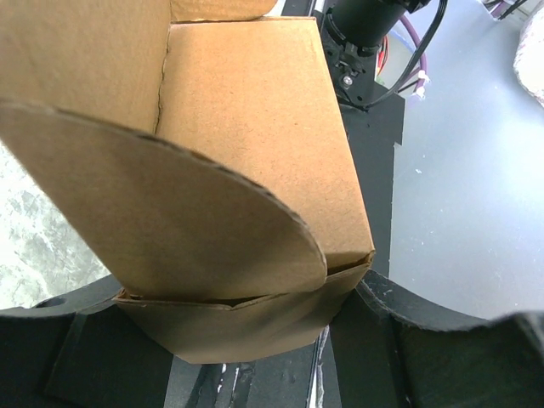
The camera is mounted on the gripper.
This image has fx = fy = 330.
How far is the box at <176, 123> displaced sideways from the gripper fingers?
left 0.9 in
